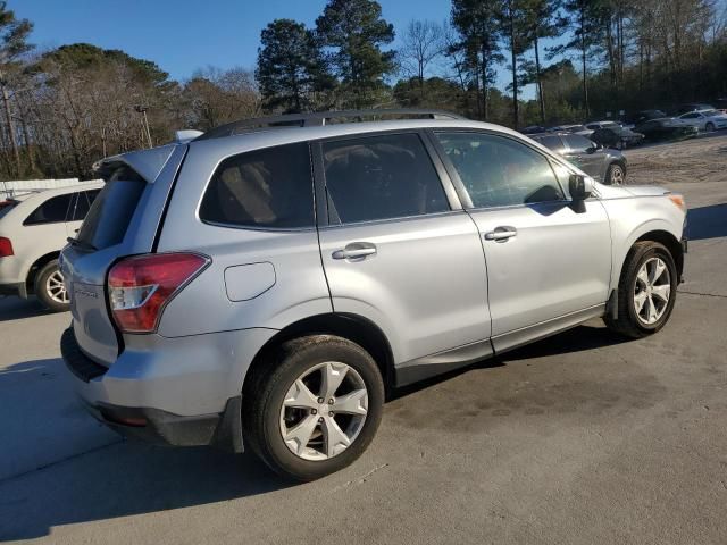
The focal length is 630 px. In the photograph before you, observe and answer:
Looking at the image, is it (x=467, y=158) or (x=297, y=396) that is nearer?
(x=297, y=396)

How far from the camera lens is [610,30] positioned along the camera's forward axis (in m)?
65.1

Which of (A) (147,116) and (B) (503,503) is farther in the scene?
(A) (147,116)

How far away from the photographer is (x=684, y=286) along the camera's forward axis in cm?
655

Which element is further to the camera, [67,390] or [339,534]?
[67,390]

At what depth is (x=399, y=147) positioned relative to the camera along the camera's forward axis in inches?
150

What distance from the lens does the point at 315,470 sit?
3.31 meters

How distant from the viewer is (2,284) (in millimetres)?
8164

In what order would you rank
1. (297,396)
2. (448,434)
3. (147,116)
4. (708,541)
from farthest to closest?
(147,116) > (448,434) > (297,396) > (708,541)

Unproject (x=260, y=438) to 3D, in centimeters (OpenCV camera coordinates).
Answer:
(-50, 82, 312)

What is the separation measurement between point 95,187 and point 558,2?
63.5 m

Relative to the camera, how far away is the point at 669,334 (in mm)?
5086

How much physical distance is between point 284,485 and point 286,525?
1.23 feet

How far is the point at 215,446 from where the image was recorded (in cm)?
311

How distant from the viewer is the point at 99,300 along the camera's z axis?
307 centimetres

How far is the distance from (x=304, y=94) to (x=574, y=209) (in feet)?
187

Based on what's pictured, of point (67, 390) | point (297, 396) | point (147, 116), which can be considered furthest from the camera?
point (147, 116)

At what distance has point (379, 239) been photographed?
3439mm

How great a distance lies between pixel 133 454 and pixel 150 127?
172 ft

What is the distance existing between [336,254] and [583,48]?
6926 centimetres

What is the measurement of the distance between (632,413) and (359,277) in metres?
1.87

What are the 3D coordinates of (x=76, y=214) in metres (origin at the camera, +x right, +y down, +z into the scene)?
(-3.97, -0.81, 8.79)

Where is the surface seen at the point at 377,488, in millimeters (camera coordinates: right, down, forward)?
(73, 1108, 3250)
